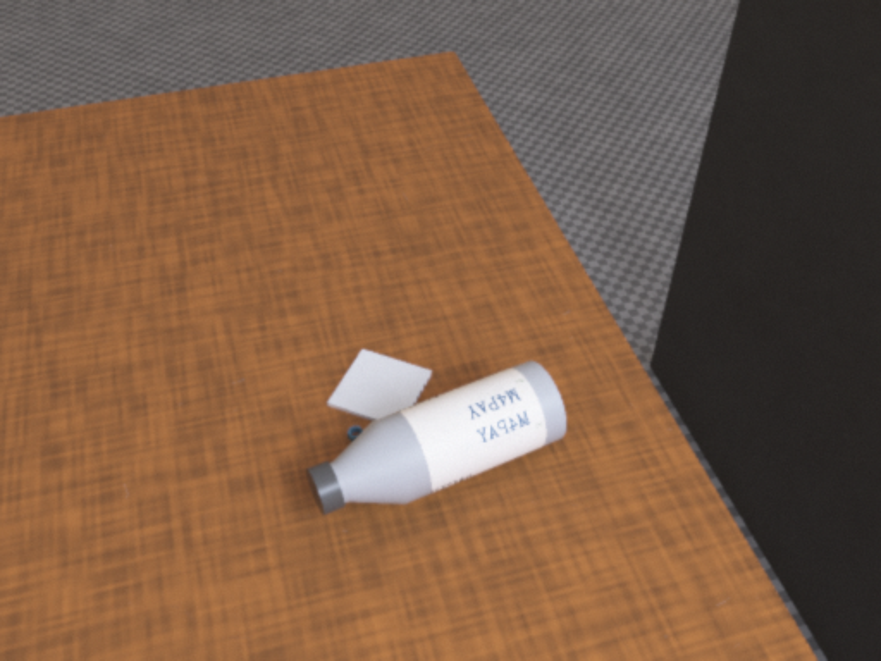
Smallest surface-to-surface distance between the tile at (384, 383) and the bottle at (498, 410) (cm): 1.9 cm
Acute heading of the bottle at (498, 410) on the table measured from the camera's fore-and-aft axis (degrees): 63 degrees
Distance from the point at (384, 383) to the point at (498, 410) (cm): 11.0 cm
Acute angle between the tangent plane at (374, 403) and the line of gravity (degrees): 90 degrees
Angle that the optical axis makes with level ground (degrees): 46 degrees
